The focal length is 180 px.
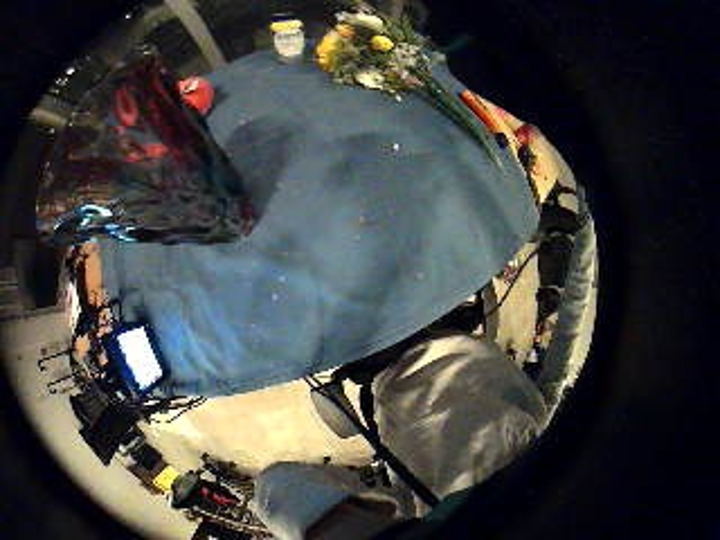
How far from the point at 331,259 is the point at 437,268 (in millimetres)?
174

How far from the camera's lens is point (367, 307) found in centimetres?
25.7

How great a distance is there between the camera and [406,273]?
248mm

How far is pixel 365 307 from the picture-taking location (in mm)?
257

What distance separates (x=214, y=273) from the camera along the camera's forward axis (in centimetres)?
27.2

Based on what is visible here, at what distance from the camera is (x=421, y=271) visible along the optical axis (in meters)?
0.245

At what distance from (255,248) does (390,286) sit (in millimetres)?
215

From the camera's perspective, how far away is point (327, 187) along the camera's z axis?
24.8 centimetres

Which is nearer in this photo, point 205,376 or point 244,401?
point 205,376

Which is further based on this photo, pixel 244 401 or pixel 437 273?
pixel 244 401

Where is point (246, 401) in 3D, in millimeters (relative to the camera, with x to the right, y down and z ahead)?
(-541, 1107, 1264)

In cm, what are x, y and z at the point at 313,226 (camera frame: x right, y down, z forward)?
(0.8, -7.3, 25.5)

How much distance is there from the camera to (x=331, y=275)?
0.258 m

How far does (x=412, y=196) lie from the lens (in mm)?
236

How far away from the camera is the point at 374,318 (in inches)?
10.14

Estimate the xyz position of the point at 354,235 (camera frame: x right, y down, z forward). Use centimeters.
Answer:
(6.8, -5.9, 25.0)

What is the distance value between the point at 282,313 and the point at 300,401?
1.365 meters

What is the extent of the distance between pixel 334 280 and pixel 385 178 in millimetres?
180

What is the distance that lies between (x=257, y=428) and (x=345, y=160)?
6.547 ft

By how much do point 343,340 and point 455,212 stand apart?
28.8 cm
